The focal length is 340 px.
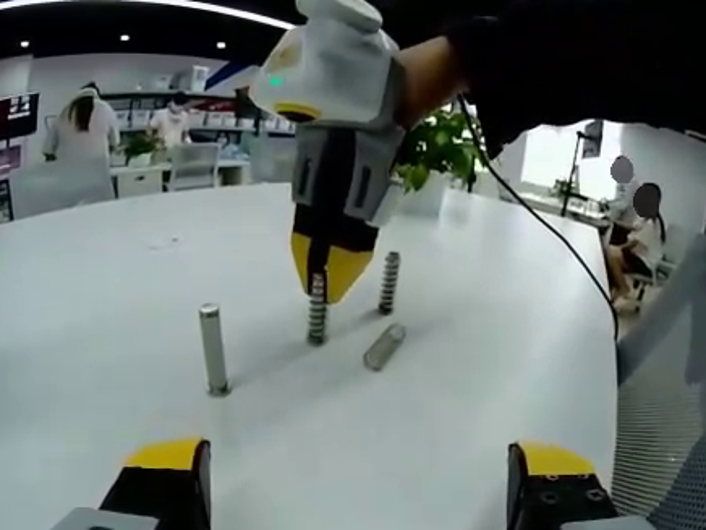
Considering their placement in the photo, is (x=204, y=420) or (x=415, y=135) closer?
(x=204, y=420)

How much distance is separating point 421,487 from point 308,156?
0.725 ft

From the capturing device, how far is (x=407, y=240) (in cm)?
62.0

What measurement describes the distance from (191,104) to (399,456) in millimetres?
5774

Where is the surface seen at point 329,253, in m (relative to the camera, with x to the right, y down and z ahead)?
(-0.016, -0.008, 0.235)

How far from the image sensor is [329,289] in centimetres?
24.2

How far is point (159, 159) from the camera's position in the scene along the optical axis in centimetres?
296.4

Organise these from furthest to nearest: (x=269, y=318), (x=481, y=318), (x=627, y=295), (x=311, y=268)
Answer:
(x=627, y=295)
(x=481, y=318)
(x=269, y=318)
(x=311, y=268)

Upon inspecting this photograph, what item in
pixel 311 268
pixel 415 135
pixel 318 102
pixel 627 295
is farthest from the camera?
pixel 627 295

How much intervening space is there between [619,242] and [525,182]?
97.06 inches

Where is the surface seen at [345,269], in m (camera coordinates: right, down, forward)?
(-0.005, 0.003, 0.234)

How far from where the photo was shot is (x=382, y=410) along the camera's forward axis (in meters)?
0.196

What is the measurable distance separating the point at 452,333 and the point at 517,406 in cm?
10.4

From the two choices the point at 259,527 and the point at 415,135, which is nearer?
the point at 259,527

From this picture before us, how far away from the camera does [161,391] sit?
0.184 metres

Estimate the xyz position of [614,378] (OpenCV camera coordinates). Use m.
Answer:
(0.237, 0.099, 0.231)

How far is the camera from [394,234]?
0.654m

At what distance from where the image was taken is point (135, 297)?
300mm

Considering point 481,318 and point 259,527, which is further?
point 481,318

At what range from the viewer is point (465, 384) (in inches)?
8.83

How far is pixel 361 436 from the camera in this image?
0.174 metres

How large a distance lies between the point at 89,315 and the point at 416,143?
80.9 centimetres

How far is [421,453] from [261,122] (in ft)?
15.047
